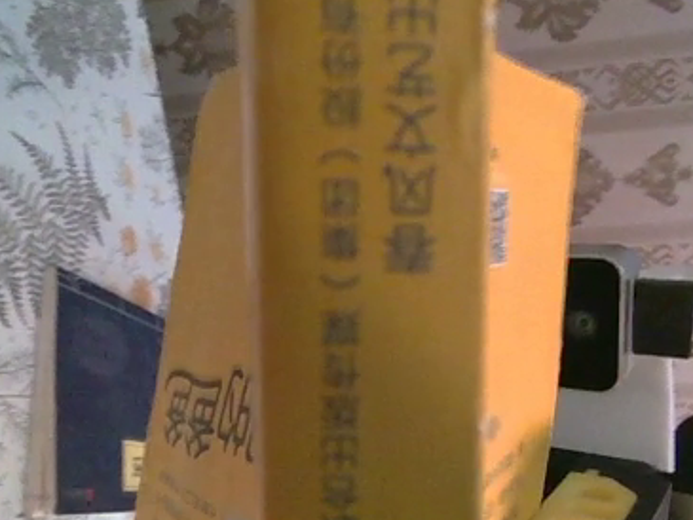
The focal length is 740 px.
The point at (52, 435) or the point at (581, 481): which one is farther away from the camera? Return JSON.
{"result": "point at (52, 435)"}
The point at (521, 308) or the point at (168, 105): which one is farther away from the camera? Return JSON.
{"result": "point at (168, 105)"}
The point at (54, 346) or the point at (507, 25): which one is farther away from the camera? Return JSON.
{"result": "point at (507, 25)"}
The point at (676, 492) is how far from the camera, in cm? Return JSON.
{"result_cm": 20.9}
